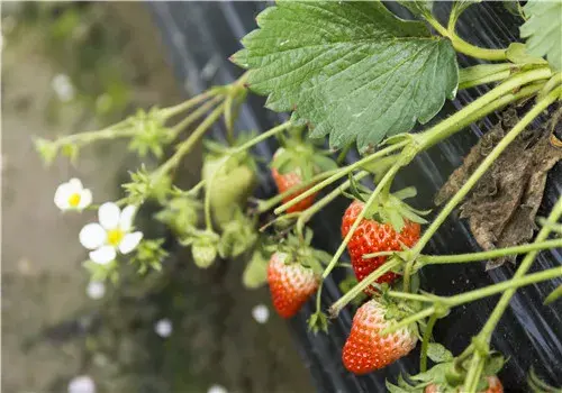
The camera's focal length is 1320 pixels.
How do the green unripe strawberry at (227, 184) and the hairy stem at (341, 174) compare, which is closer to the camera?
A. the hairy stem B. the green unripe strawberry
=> A
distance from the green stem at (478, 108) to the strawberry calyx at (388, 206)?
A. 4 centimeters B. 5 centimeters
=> B
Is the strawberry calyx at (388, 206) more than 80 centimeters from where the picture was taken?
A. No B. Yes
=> A
